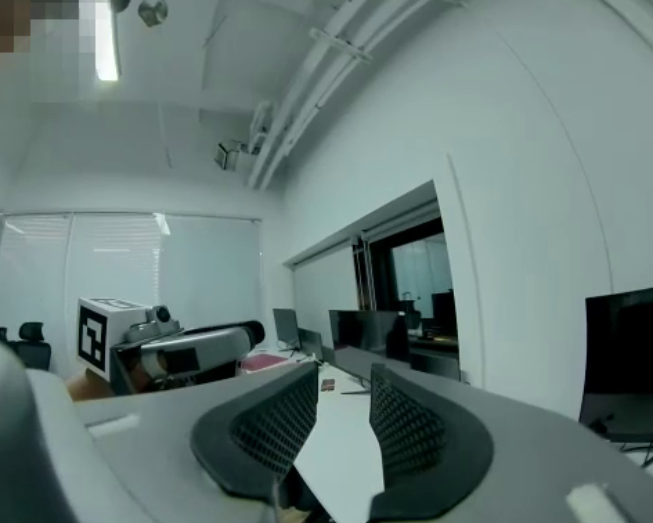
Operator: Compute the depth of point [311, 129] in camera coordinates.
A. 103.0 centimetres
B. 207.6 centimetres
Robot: B
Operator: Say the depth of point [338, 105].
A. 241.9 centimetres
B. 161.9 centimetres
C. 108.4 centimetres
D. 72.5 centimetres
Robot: B
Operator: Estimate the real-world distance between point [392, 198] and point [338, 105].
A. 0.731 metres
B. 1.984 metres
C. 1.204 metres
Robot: C
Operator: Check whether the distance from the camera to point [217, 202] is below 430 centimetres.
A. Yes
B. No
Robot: A
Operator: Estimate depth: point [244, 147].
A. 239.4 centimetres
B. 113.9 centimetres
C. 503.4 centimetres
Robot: A
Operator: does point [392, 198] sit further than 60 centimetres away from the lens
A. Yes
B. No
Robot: A
